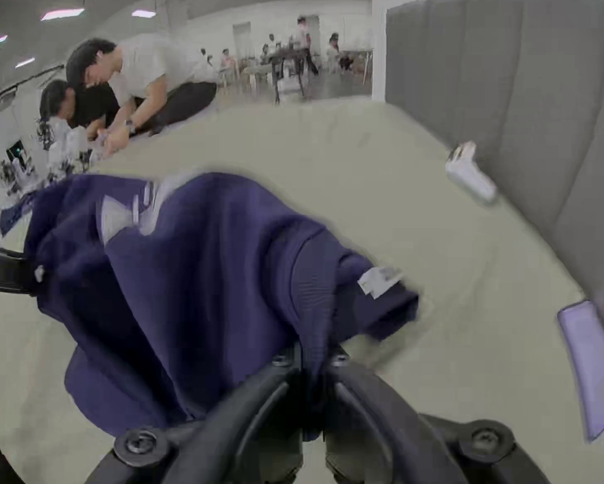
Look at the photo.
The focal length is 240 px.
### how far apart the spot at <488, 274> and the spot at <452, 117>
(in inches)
It's about 15.4 inches.

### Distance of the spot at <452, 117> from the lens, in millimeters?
The camera is 417 millimeters from the spot at <452, 117>.

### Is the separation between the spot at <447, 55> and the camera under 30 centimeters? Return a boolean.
False

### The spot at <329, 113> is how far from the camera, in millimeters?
It's roughly 747 millimeters from the lens.

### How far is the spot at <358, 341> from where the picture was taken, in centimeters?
Roughly 19.6 centimeters.

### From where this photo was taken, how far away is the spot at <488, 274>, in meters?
It's roughly 0.229 meters from the lens.

